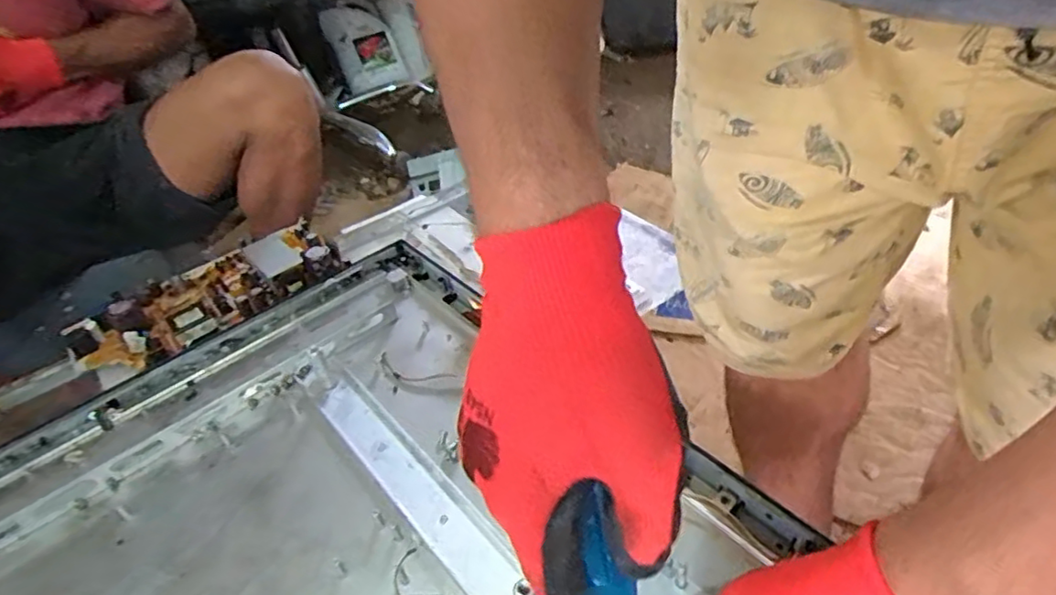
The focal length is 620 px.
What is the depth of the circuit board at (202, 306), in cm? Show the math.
Edge pixels: (74, 358), (333, 244)
Real size ~ 34.9 cm
Apparent size = sqrt((333 - 74)**2 + (358 - 244)**2) = 283 px
Distance = focal length * real size / apparent size = 620 * 34.9 / 283 = 76.5 cm
